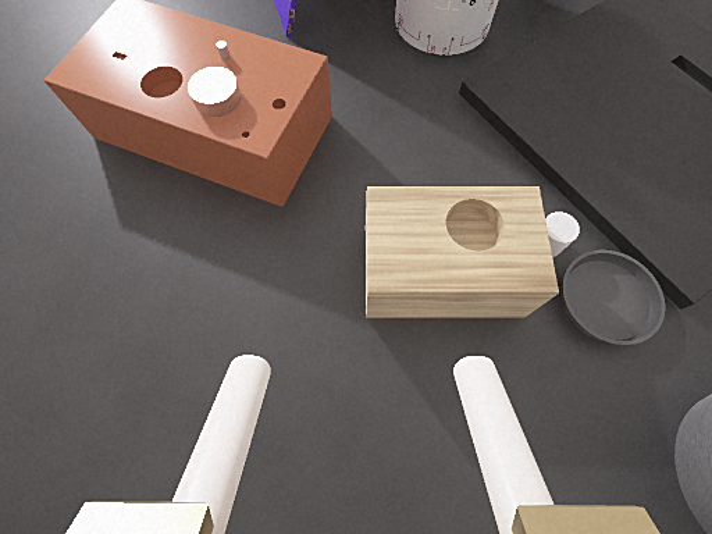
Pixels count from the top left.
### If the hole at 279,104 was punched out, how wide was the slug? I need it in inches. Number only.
0.3

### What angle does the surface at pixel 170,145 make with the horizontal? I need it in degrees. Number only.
90

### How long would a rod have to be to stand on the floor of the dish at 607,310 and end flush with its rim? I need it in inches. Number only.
0.3

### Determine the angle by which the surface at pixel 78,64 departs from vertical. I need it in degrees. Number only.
90

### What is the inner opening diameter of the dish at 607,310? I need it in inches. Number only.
2.1

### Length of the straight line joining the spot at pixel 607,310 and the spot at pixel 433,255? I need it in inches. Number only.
4.6

